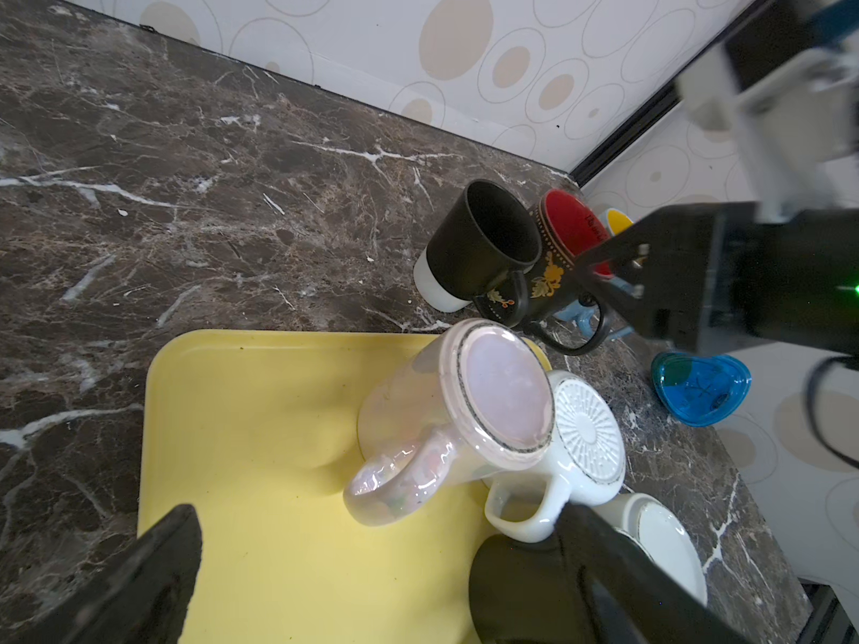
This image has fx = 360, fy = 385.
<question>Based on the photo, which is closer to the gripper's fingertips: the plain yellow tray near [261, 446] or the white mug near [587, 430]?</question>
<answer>the plain yellow tray</answer>
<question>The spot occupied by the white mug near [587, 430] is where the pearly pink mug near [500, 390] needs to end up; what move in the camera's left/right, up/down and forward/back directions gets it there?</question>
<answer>0.087 metres right, 0.039 metres down, 0.067 metres forward</answer>
